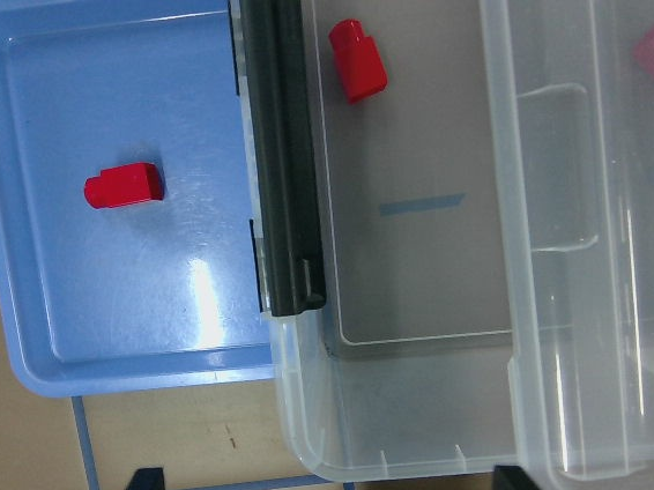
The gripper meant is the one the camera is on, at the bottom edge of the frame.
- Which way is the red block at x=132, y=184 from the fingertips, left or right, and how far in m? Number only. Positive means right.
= -0.142
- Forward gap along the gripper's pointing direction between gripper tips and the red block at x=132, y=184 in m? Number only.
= 0.288
